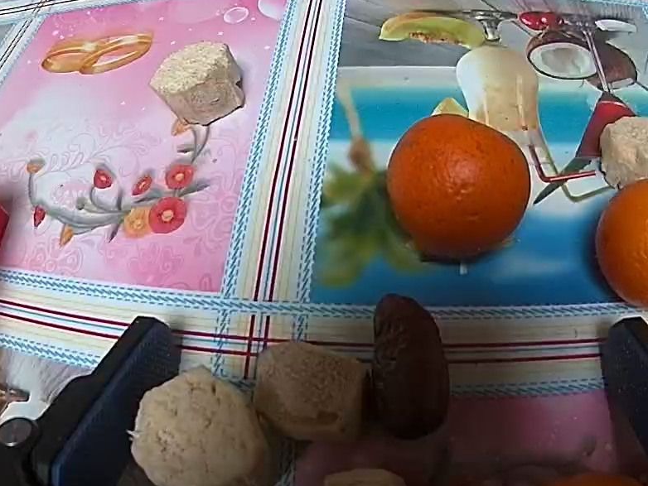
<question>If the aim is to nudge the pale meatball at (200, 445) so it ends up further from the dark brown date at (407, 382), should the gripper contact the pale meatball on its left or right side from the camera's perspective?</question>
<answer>right</answer>
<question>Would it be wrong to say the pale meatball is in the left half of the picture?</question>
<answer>no</answer>
